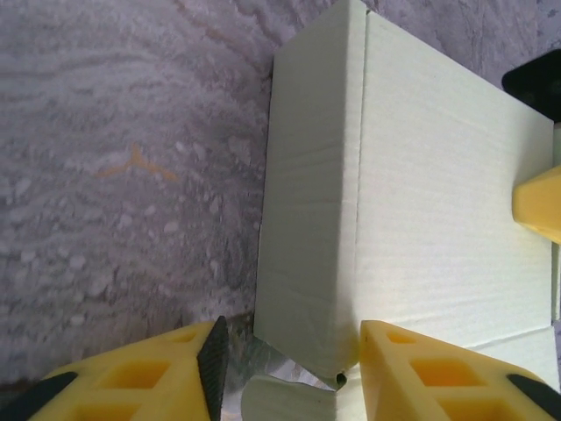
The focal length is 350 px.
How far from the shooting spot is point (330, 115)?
9.6cm

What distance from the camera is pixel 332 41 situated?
0.097 meters

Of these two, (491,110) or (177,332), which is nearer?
(177,332)

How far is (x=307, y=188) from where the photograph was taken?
101mm

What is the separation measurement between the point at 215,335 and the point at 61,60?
0.073 m

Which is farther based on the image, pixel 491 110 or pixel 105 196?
pixel 491 110

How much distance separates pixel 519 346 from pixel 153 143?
0.167m

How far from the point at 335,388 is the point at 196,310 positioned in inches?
1.76

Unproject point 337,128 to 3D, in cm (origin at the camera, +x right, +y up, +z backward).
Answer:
(1.4, 2.2, -9.3)

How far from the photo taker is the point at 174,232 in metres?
0.097

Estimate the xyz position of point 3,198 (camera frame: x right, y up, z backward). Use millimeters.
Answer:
(-58, 3, -70)

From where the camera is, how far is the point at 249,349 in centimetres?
11.7

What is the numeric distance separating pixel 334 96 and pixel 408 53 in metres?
0.033

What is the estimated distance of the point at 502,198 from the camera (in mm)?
144

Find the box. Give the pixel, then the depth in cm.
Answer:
(421, 202), 11.0 cm

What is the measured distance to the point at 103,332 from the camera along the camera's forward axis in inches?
3.29

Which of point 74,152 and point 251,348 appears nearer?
point 74,152

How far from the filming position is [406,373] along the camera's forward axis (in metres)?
0.063
